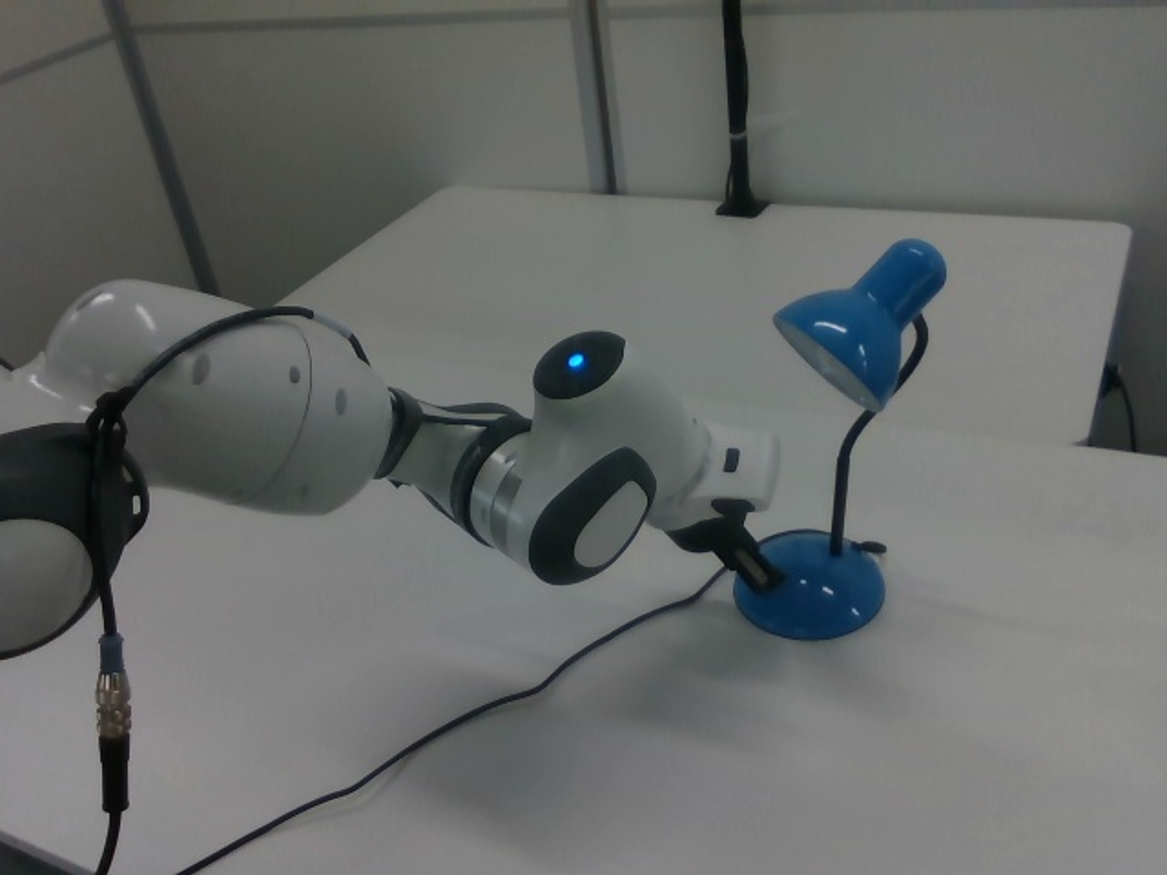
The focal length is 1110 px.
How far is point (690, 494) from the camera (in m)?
0.841
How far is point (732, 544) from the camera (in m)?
0.913
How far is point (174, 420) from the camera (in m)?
0.552
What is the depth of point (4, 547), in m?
0.467
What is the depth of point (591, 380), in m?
0.757
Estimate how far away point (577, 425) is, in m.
0.762
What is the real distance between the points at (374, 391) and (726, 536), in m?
0.376
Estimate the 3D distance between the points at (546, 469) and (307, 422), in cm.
21.4
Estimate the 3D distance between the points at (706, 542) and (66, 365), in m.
0.519
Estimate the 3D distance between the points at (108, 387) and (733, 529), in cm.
52.1
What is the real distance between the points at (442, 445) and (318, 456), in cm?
22.5
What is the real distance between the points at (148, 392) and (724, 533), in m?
0.496
